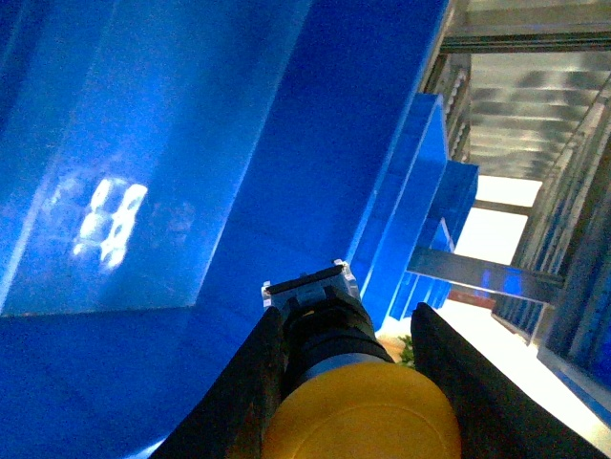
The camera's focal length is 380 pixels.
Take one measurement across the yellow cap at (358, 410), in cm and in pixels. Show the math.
Actual size: about 3.3 cm
Edges: (278, 410), (452, 410)
Size in pixels = 452 - 278 = 174 px
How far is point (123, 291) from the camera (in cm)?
33.8
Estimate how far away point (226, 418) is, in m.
0.063
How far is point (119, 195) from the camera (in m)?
0.316
